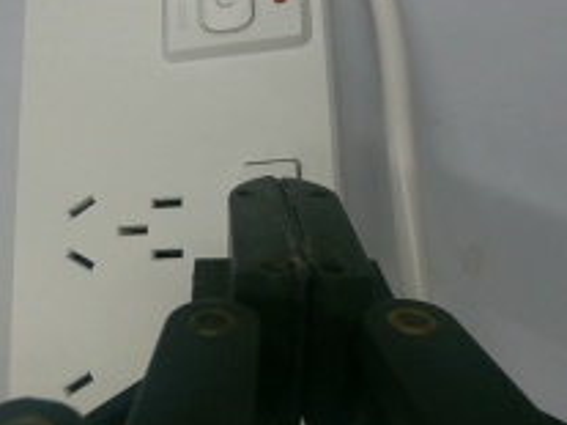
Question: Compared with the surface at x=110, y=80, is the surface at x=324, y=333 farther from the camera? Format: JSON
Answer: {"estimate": false}

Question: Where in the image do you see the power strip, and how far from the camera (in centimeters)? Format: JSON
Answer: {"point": [182, 138], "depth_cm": 15}

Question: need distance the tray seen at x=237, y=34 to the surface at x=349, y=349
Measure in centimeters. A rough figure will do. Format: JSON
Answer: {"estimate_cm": null}

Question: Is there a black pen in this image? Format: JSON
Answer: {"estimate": false}

